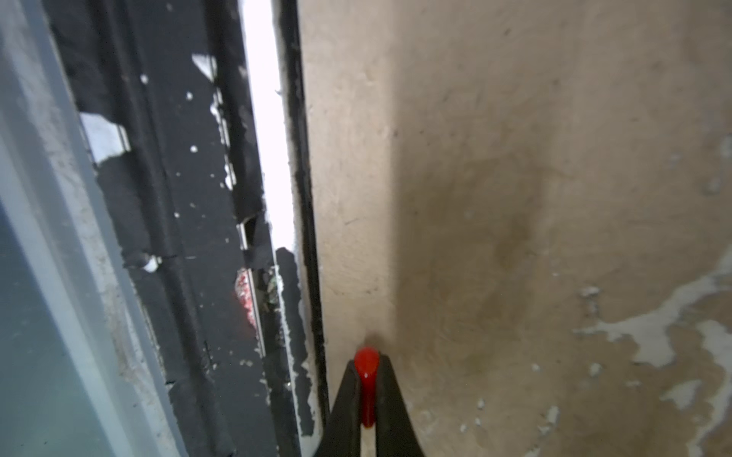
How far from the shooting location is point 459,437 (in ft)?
0.39

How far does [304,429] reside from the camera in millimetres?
113

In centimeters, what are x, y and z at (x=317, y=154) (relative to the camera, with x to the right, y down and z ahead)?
(-1.5, -2.1, 7.9)

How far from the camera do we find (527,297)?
9.6cm

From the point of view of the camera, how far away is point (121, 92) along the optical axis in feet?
0.23

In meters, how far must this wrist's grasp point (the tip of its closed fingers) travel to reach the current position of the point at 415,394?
0.03

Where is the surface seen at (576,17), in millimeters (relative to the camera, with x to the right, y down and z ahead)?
(58, -53, 69)

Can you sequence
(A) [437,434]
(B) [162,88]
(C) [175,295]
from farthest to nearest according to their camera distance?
(A) [437,434] > (C) [175,295] > (B) [162,88]

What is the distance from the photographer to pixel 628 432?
0.12 m

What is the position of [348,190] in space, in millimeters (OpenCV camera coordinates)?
(-5, -11, 83)

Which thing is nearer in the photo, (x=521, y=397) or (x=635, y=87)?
(x=635, y=87)

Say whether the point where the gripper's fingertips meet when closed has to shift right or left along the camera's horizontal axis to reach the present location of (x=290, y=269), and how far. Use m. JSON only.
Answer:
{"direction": "left", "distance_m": 0.027}

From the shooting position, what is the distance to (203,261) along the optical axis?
3.46 inches

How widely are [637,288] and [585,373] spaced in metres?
0.04

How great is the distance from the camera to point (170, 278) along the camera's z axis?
89 mm

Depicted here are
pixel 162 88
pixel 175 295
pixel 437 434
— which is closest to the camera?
pixel 162 88

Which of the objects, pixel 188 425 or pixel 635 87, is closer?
pixel 635 87

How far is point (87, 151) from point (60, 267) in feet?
0.13

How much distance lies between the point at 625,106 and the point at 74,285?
182 mm

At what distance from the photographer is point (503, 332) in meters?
0.10

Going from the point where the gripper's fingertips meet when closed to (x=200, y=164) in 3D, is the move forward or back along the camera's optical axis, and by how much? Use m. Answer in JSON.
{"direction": "back", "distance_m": 0.017}

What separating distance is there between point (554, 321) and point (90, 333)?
0.17 metres

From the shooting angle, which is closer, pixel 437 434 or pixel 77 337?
pixel 77 337

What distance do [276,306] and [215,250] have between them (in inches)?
1.11

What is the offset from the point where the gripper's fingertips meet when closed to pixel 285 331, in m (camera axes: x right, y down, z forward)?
(-0.031, -0.014, 0.003)

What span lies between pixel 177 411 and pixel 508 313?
13.7 centimetres

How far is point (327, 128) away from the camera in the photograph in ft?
0.25
